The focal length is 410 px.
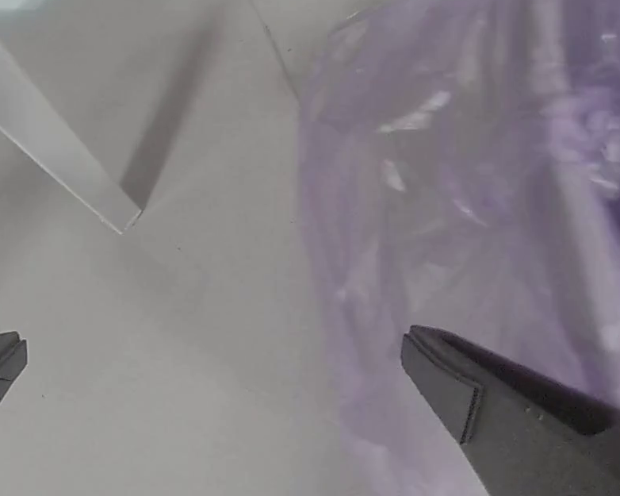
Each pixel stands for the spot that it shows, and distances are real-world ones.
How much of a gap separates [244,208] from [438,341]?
0.238 meters

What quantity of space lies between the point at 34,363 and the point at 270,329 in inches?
7.17

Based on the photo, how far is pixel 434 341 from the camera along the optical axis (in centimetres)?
9.9

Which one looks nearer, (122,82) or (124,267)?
(124,267)

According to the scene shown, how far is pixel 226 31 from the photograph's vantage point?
35.4 centimetres

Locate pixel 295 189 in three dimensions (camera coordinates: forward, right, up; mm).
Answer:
(325, -11, 46)

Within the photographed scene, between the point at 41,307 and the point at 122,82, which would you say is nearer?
the point at 41,307

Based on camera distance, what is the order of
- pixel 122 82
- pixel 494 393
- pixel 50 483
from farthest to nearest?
pixel 122 82, pixel 50 483, pixel 494 393

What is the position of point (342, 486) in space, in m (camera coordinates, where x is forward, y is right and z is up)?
(0.281, 0.028, -0.165)

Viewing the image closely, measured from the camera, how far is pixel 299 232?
0.318 m

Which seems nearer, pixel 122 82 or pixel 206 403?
pixel 206 403

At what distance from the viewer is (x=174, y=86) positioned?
13.21 inches

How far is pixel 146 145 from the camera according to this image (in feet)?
1.050

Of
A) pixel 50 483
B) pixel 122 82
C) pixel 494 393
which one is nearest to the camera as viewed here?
pixel 494 393

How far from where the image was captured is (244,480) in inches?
10.81

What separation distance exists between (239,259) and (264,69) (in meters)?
0.176

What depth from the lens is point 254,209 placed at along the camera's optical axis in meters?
0.318

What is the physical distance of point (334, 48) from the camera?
1.184 feet

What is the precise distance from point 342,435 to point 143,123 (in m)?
0.291

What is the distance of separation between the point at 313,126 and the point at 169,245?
6.09 inches

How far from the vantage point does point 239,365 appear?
291 millimetres

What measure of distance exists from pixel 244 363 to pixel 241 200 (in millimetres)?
122

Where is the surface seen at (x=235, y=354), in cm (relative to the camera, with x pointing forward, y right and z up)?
(29.2, -5.0, -7.6)
